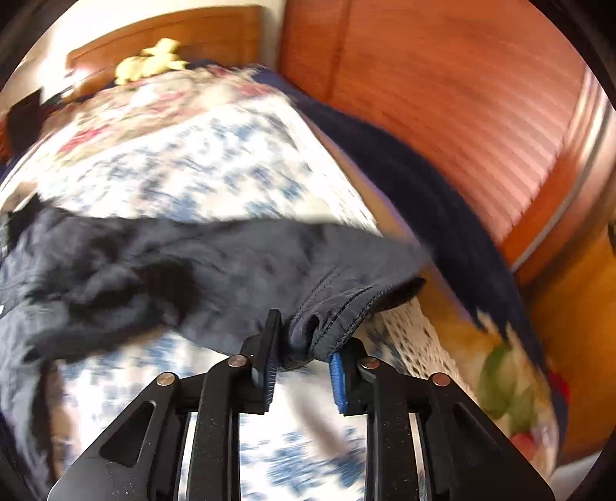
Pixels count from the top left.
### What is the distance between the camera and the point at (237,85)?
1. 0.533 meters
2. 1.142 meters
1. 0.533 meters

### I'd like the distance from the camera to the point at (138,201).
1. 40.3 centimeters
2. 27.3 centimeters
2. 27.3 centimeters

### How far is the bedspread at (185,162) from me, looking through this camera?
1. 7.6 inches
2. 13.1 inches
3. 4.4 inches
2. 13.1 inches

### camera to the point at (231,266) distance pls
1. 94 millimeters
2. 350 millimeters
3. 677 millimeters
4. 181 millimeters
4. 181 millimeters

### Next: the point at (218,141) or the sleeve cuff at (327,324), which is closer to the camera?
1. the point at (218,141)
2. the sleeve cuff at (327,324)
2. the sleeve cuff at (327,324)

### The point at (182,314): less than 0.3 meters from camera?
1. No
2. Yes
2. Yes

